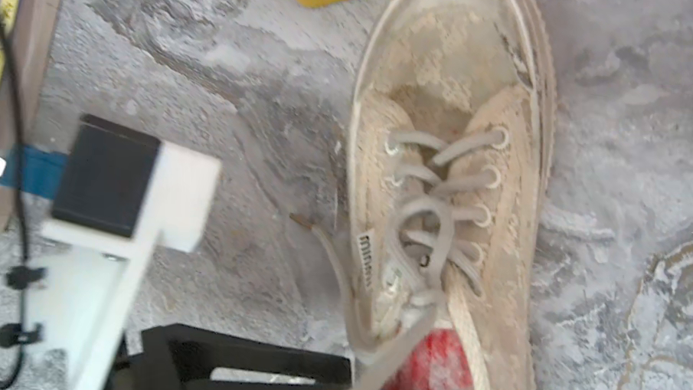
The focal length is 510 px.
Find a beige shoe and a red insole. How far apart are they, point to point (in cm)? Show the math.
Beige shoe: pixel (415, 156), depth ~ 22.0 cm
Red insole: pixel (430, 389), depth ~ 18.0 cm
Difference across the image ~ 7.6 cm
Depth difference = 22.0 - 18.0 = 4.0 cm
Distance = sqrt(difference across the image**2 + depth difference**2) = sqrt(7.6**2 + 4.0**2) = 8.6 cm
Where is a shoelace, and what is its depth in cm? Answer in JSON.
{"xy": [420, 249], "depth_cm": 20.6}
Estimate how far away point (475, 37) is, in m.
0.228
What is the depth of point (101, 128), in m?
0.154
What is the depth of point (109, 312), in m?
0.150
